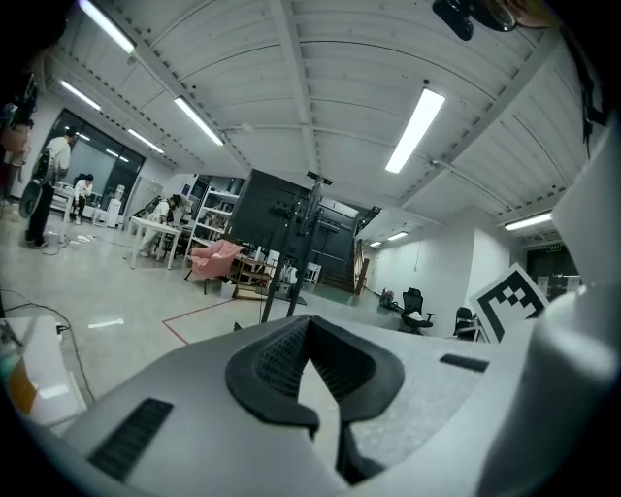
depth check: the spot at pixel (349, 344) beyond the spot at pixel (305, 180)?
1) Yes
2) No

2) No

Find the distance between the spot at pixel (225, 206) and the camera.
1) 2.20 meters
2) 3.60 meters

2) 3.60 meters

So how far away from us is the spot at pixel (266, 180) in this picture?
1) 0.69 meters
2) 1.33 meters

2) 1.33 meters

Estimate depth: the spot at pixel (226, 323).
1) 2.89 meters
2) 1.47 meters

2) 1.47 meters

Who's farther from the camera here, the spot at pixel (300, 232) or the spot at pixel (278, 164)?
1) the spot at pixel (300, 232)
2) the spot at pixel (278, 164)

2) the spot at pixel (278, 164)

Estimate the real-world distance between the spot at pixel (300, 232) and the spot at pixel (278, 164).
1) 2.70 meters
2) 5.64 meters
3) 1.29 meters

1) 2.70 meters

